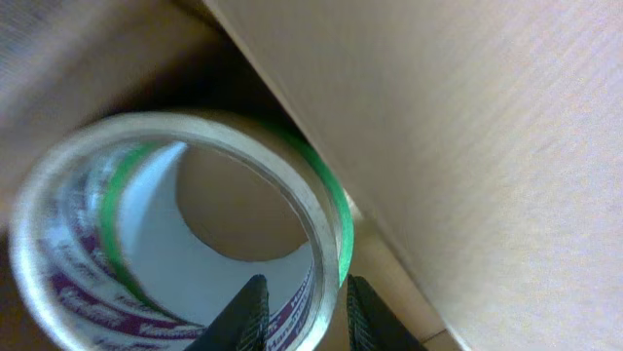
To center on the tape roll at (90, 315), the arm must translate left.
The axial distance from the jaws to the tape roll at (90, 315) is 0.7 cm.
